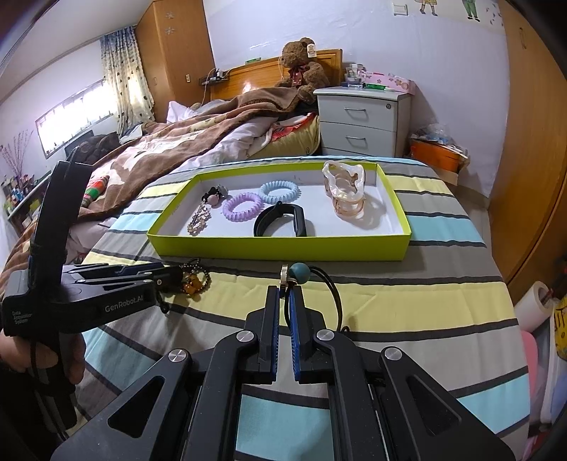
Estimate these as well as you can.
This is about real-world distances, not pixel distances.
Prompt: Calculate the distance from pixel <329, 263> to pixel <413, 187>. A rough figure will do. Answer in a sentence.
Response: That's roughly 0.20 meters.

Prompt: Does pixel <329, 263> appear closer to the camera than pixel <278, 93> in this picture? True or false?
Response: True

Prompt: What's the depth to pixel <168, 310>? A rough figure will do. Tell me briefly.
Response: 0.18 meters.

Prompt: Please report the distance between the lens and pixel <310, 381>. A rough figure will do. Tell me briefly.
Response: Close to 0.07 meters.

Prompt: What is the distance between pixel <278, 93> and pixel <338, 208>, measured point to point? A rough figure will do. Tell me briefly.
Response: Around 1.12 meters, point to point.

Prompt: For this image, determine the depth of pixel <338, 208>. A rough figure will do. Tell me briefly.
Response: Approximately 0.23 meters.

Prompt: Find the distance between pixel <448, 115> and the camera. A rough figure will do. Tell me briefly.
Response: About 0.83 meters.

